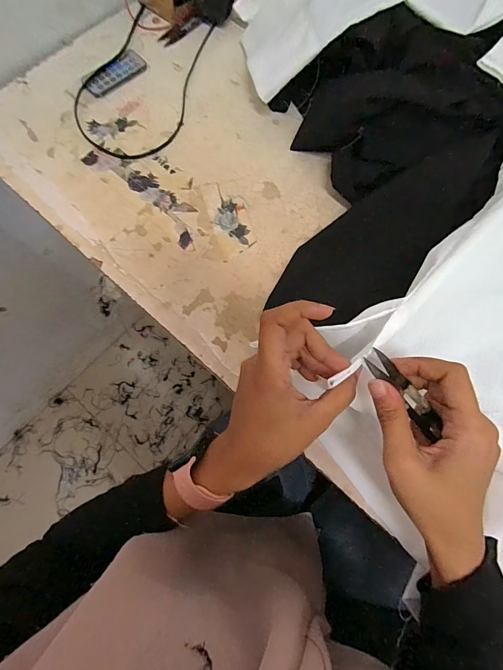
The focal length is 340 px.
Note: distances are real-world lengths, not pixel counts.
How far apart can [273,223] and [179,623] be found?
36.7 cm

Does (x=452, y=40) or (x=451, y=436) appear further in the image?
(x=452, y=40)

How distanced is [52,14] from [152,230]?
1.024ft

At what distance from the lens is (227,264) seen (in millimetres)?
388

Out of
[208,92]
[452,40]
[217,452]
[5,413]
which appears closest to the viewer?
[217,452]

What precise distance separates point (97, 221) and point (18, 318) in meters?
0.492

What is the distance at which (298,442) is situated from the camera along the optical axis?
0.248 m

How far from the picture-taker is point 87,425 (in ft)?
3.434

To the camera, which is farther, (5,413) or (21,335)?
(5,413)

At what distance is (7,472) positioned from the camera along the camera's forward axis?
100.9 centimetres

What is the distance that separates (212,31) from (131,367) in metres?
0.876

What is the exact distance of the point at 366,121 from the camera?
1.221 feet

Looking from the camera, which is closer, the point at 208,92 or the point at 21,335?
the point at 208,92

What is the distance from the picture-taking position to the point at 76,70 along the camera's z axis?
1.461 ft

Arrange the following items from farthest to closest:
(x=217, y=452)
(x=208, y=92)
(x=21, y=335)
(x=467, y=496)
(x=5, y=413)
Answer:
(x=5, y=413) > (x=21, y=335) > (x=208, y=92) > (x=217, y=452) > (x=467, y=496)

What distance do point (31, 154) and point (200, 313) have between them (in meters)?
0.290

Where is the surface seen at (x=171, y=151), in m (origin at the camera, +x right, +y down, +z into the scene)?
(-0.099, -0.227, 0.426)

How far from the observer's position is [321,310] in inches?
9.32

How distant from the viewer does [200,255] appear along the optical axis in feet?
1.284

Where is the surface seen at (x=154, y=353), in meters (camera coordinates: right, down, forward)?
(-0.312, 0.061, 1.108)

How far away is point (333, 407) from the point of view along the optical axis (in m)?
0.255

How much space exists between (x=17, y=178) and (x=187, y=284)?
242mm

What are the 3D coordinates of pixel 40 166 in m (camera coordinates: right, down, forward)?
(-0.254, -0.202, 0.415)
